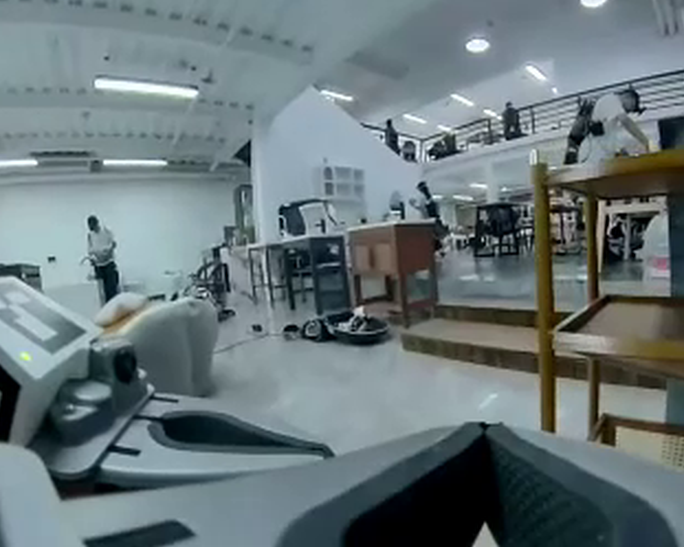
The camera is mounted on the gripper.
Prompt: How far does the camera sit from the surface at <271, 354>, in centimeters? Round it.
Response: 227 cm

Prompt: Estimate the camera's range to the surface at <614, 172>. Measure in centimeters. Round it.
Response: 27 cm

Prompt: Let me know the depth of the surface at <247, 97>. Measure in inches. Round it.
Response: 191 in

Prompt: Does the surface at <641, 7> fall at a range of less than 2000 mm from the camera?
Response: no

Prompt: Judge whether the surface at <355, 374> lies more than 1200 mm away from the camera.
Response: yes

